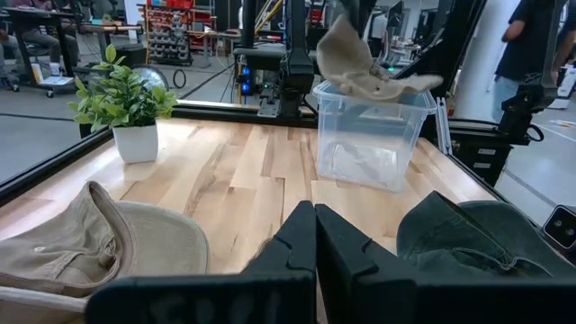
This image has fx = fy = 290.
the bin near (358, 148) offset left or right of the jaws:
Right 97 millimetres
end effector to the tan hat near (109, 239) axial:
141 millimetres
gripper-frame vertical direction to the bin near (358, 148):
Down
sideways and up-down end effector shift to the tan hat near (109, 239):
Left 186 millimetres, down 109 millimetres
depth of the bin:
466 millimetres
